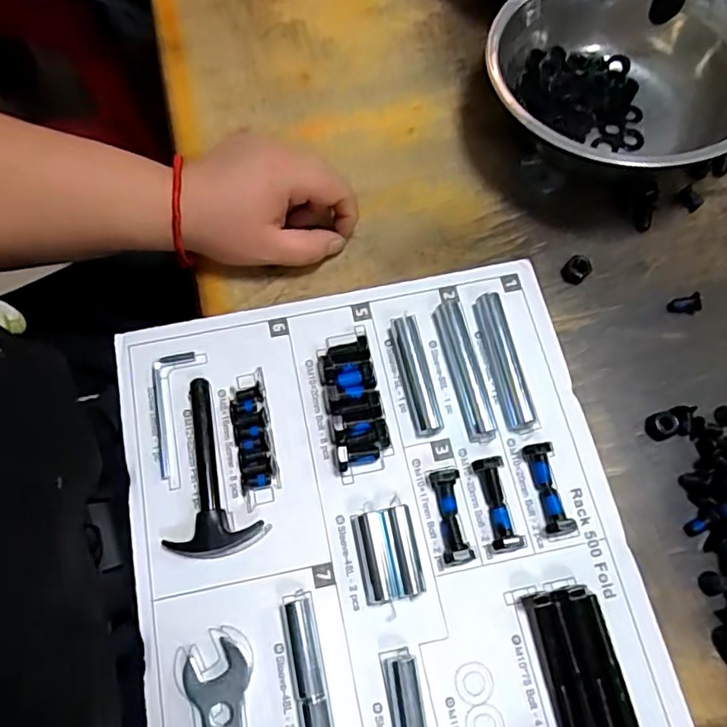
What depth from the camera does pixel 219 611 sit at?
32.8cm

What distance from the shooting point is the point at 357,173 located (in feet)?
1.429

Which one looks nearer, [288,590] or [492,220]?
[288,590]

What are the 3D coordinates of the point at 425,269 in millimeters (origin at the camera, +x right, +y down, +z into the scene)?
(42, -64, 406)

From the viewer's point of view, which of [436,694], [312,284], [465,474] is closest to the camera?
[436,694]

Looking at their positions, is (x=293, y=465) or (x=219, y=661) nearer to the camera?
(x=219, y=661)

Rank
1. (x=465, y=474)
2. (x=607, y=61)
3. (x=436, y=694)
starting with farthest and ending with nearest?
(x=607, y=61)
(x=465, y=474)
(x=436, y=694)

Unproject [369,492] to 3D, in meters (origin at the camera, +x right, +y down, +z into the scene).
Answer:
(0.003, 0.077, 0.351)

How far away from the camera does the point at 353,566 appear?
33.7 cm

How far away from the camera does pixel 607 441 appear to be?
0.370 metres

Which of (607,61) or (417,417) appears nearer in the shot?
(417,417)

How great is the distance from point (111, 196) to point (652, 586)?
38.6cm

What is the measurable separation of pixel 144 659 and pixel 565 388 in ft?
0.963

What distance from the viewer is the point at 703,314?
0.400m

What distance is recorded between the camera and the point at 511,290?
1.313ft

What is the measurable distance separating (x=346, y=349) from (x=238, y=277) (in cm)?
9.6

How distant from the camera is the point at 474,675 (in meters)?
0.320

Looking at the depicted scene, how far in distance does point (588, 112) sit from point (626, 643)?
0.363 meters

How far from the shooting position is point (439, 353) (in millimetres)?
383

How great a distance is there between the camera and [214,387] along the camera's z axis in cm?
37.0

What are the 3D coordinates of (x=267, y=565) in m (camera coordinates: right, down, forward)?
(-0.055, 0.116, 0.337)

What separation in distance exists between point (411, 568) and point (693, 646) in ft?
0.529

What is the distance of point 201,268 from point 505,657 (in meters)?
0.305
